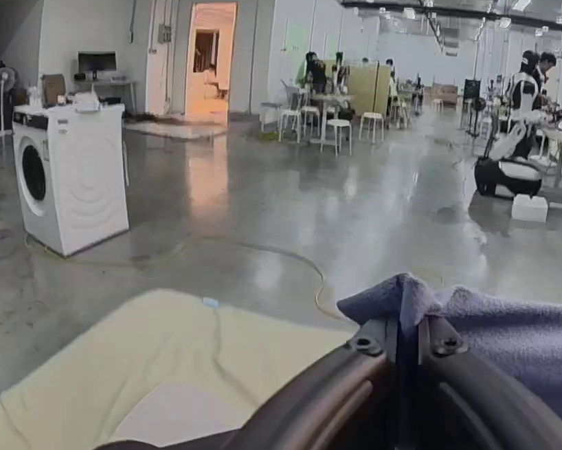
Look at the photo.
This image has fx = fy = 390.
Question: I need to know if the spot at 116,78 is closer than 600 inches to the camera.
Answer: Yes.

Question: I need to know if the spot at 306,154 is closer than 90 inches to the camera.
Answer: No.

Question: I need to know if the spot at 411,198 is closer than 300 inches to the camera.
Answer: Yes.

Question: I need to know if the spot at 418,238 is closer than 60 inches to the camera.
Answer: No.

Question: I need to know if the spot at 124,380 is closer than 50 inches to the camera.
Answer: Yes.

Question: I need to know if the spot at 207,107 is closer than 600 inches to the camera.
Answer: Yes.

